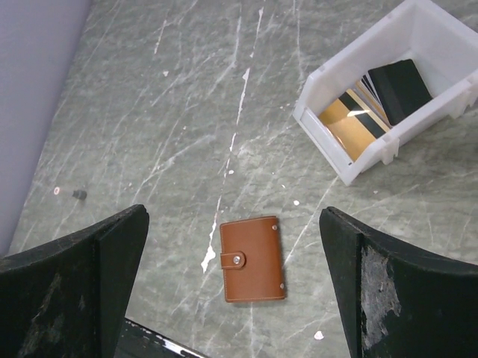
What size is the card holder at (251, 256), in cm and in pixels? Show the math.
True span ~ 10.3 cm
Edges: (247, 219), (255, 301)
Span in pixels = sqrt((255 - 247)**2 + (301 - 219)**2) = 82 px
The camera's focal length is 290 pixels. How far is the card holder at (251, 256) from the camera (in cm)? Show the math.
Distance from the camera = focal length * true span / span in pixels = 290 * 10.3 / 82 = 36.4 cm
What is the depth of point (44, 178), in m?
0.651
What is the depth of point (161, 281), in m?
0.450
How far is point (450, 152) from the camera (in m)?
0.328
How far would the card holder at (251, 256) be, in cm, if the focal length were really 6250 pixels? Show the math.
Distance from the camera = focal length * true span / span in pixels = 6250 * 10.3 / 82 = 785.1 cm
